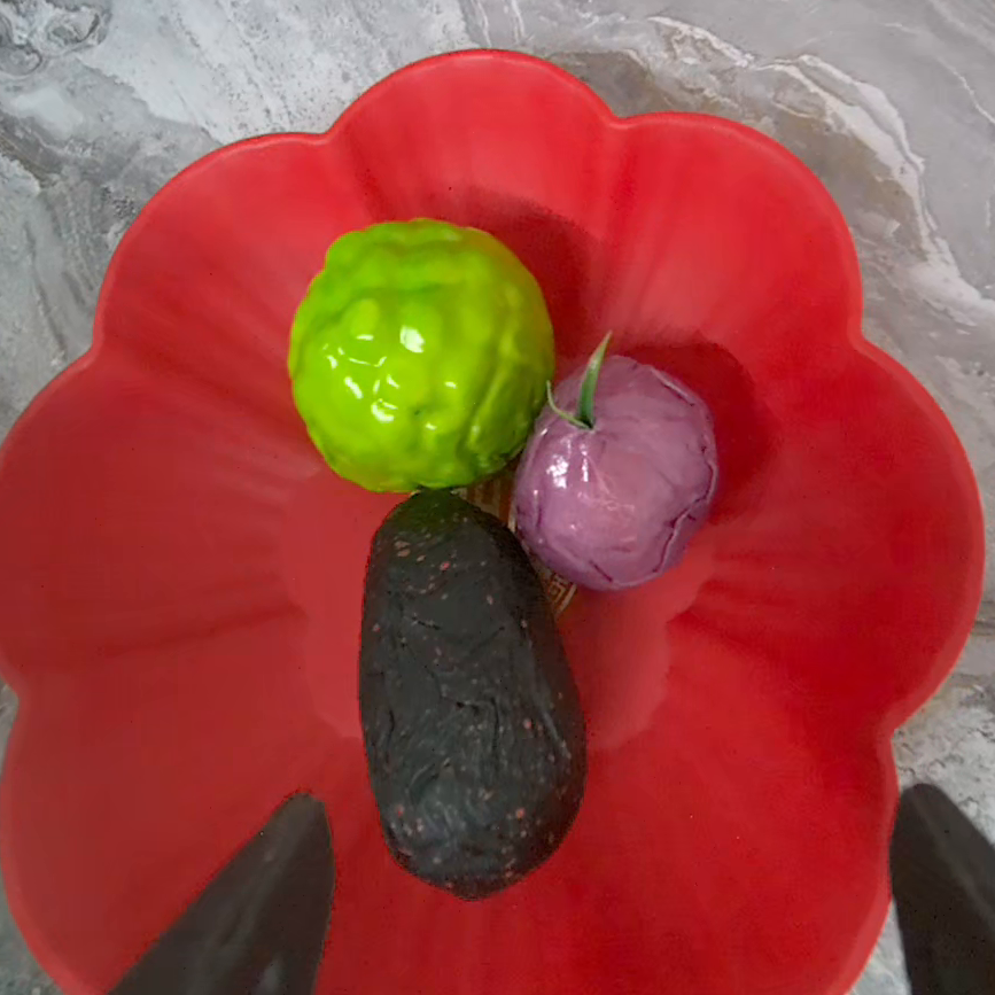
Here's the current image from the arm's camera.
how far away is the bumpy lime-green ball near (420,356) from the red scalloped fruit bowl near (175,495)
I'd say 10.6 cm.
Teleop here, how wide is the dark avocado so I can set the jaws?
I'd put it at 5.1 cm.
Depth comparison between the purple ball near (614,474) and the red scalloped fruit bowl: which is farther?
The red scalloped fruit bowl, I'd say.
